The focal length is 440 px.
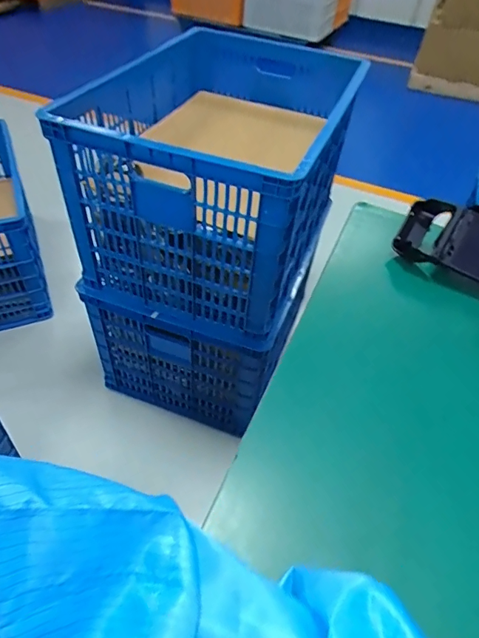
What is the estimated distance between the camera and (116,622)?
0.237m

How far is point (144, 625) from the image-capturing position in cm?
22.9

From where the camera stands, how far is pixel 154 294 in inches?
38.07

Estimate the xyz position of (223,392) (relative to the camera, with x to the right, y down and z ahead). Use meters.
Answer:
(-0.041, 0.189, 1.126)

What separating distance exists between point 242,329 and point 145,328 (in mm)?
248

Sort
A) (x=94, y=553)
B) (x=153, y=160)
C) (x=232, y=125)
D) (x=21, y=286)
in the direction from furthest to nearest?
1. (x=21, y=286)
2. (x=232, y=125)
3. (x=153, y=160)
4. (x=94, y=553)

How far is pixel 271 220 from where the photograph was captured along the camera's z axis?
706 mm

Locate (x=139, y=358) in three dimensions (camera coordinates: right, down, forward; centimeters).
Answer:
(-26.6, 10.5, 116.4)

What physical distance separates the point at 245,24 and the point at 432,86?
1091 mm

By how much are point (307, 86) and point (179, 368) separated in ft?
2.686

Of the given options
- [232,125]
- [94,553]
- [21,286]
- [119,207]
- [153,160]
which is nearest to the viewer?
[94,553]

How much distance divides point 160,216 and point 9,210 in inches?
44.98

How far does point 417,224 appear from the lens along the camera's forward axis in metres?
0.599

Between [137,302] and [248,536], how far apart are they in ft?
2.044

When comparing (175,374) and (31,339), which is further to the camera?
(31,339)

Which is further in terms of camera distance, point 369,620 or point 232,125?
point 232,125

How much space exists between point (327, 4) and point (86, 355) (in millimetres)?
2226

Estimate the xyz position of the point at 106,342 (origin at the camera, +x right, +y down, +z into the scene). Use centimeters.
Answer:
(-35.2, 6.4, 116.3)

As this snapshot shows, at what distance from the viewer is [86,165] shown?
2.558 ft

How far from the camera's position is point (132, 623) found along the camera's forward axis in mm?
233

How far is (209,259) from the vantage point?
32.64 inches

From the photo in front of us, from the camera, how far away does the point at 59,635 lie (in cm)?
21.7

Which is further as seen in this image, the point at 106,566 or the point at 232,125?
the point at 232,125
